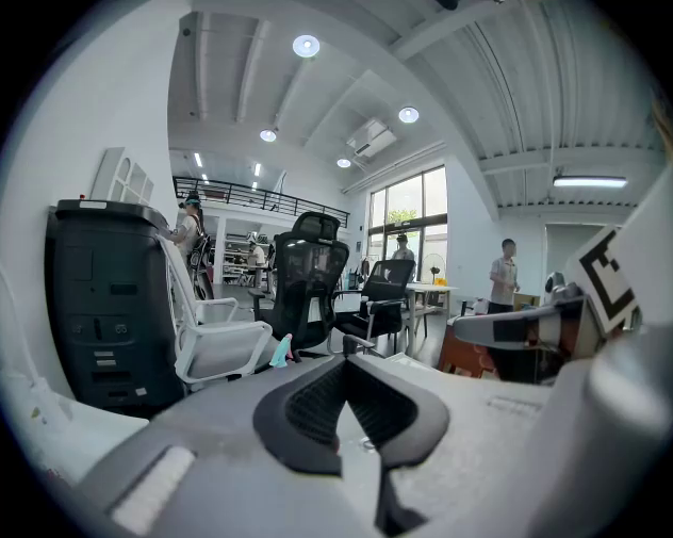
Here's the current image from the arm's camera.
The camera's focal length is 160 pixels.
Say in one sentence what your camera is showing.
A fisheye view of a bright, white-walled workspace with office chairs, a large dark cabinet-like unit and several people in the background, with the black and grey gripper in front.
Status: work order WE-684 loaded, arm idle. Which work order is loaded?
WE-684
Determine whether the point @ (281, 353) or the surface at (448, 370) is closer to the camera.
the point @ (281, 353)
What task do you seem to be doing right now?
No clear task is visible; the gripper doesn't seem to be holding anything.
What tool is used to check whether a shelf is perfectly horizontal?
A spirit level
In the actual world, the surface at (204, 158) is how far from the surface at (386, 145)?
roughly 5.89 meters
how far is the surface at (286, 137) from the point @ (281, 353) in real life
roughly 6.79 meters
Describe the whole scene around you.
You are in a tall, white room with round ceiling lights, a railed upper level and a large window at the back. A white chair and black mesh chairs stand in the middle, with a large dark unit on the left and a few people further back. Your gripper fills the lower part of the view, and part of a black and white square marker shows on the right.
i need the depth for the surface at (204, 158)
roughly 3.80 meters
